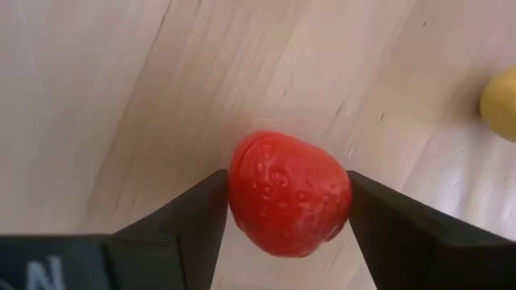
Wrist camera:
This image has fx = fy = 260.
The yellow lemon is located 109 millimeters from the end effector's fingertips.
